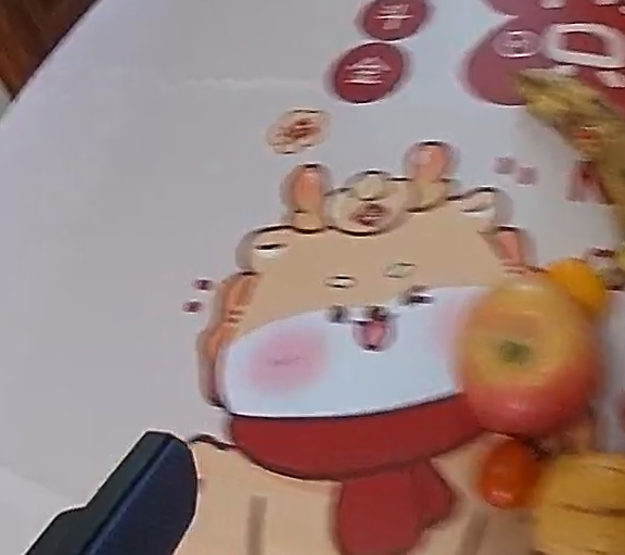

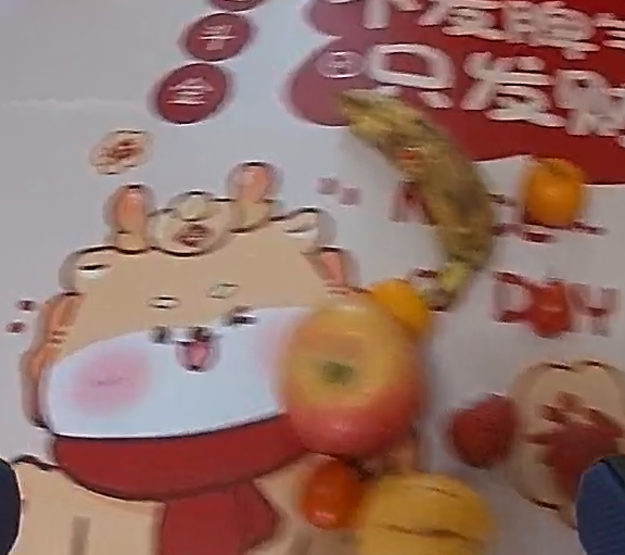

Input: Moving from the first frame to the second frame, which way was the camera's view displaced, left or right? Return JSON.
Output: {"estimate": "right"}
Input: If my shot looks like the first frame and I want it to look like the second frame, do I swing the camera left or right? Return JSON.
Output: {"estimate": "right"}
